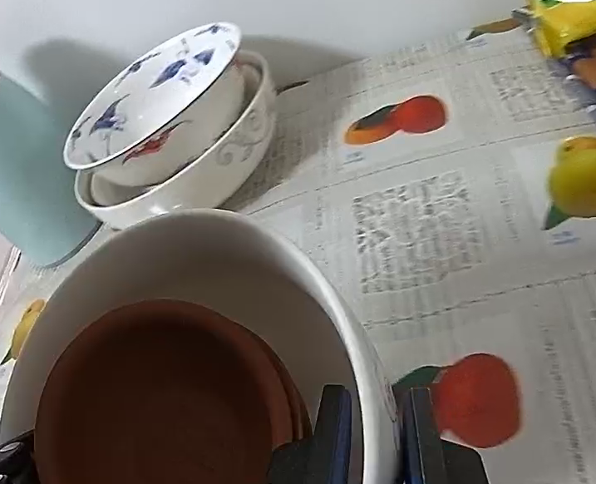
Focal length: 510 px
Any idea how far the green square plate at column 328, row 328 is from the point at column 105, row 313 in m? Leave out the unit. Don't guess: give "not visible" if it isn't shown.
not visible
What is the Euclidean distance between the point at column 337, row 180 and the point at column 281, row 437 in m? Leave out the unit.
0.280
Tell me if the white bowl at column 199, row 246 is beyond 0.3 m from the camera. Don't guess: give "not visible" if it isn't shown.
no
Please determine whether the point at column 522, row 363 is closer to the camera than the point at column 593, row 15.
yes
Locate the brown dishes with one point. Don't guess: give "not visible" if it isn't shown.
column 166, row 412
